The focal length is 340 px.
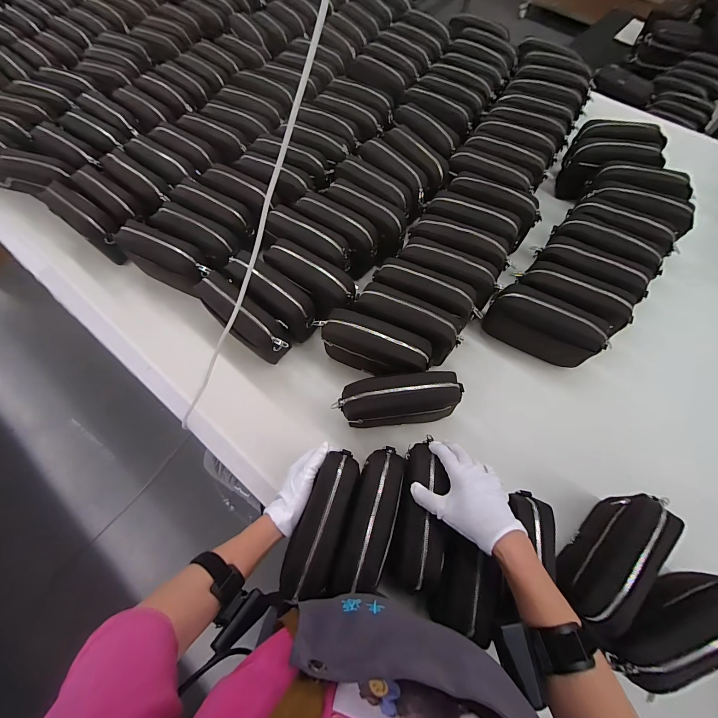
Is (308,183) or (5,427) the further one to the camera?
(5,427)

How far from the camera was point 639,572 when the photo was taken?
0.418 m

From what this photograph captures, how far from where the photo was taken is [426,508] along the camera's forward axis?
0.446 meters

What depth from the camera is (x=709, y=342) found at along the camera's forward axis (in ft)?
3.066

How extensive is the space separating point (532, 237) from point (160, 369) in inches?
32.49

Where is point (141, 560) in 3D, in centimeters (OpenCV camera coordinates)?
(-79.1, 73.2, 123.0)

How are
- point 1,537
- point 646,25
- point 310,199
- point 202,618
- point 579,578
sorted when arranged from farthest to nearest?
point 1,537, point 646,25, point 310,199, point 579,578, point 202,618

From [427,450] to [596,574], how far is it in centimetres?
25.8

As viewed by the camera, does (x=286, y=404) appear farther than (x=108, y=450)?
No

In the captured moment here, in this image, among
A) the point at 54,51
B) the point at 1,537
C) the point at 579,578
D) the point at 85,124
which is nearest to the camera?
the point at 579,578

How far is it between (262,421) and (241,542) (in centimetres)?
25.1

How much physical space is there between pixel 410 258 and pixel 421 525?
1.486ft

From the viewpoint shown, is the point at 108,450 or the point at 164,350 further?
the point at 108,450

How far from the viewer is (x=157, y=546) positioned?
4.103 feet

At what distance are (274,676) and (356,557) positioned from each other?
0.218 meters

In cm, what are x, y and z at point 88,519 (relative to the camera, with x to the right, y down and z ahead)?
(-105.6, 62.7, 131.9)

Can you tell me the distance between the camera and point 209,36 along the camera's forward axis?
0.961 m

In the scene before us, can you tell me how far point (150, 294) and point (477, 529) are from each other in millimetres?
768

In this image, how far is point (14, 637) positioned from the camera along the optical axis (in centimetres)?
124.8

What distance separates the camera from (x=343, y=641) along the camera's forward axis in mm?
253

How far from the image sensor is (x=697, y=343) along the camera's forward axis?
95.8cm

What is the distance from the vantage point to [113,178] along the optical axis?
73.4cm

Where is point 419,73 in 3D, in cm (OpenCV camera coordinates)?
(15.5, -73.1, 86.4)
